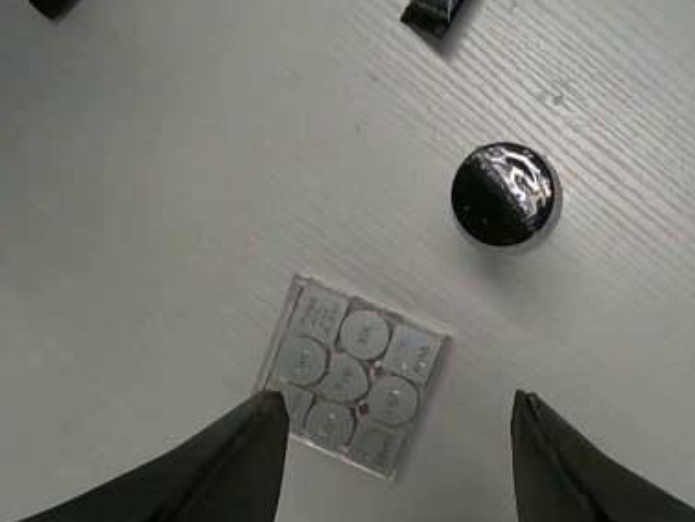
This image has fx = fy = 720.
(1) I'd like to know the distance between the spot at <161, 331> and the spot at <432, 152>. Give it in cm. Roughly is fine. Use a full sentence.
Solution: A straight line from the spot at <161, 331> to the spot at <432, 152> would be 14 cm long.
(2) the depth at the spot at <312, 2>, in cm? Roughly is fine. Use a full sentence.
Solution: In camera coordinates, the spot at <312, 2> has a depth of 31 cm.
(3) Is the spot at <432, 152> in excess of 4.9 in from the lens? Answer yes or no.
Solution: Yes
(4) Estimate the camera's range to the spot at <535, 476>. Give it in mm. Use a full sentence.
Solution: Seen from the camera, the spot at <535, 476> lies at a depth of 113 mm.
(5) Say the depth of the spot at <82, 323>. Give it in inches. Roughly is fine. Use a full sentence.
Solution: The distance between the lens and the spot at <82, 323> is 13 in.
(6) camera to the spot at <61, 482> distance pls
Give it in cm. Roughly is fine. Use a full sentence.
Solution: The z-distance from the camera to the spot at <61, 482> is 34 cm.
